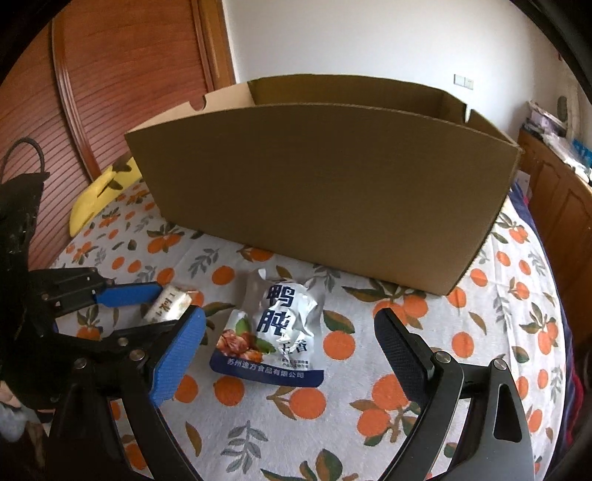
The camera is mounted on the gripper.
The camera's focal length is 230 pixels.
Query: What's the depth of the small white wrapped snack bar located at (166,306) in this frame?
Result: 14.9 cm
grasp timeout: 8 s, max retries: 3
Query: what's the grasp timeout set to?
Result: The grasp timeout is 8 s.
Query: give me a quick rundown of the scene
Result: A table with a fruit-print cloth has a big open cardboard box on it, with a shiny white and blue food packet in front. A small wrapped item sits to the left and there are bananas near the table's far left edge. Black gripper parts are in the foreground, with wooden panelling and a white wall behind.
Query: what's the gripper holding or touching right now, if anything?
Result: Nothing, it looks empty.
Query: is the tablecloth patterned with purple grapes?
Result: No, it's patterned with orange fruit and leaves.
